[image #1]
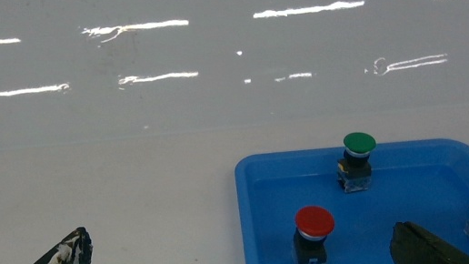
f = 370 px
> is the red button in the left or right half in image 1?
right
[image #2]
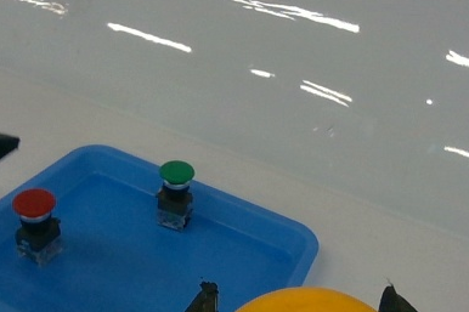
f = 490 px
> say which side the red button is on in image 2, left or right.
left
